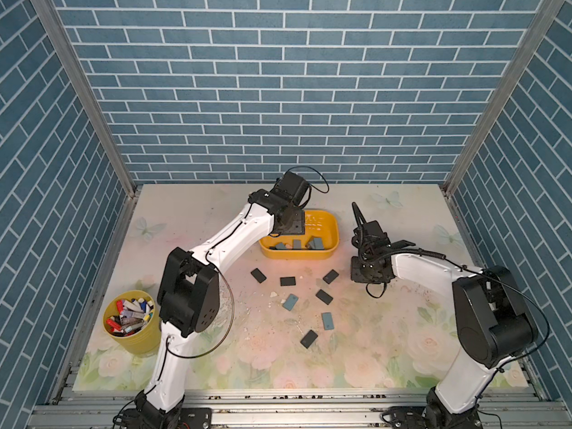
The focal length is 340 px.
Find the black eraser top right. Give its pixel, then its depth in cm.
(332, 275), 100.0 cm
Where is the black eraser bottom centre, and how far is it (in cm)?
(306, 341), 87.4 cm
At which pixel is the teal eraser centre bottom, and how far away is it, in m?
(328, 324), 0.901 m
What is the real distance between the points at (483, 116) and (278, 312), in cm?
86.2
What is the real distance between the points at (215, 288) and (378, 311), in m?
0.565
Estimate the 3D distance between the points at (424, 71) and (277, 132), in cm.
45.7
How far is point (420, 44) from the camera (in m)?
0.878
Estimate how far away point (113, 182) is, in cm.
115.4
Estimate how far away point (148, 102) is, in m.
0.999
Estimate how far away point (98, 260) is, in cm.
106.9
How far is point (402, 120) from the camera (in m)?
1.053
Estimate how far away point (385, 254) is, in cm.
69.6
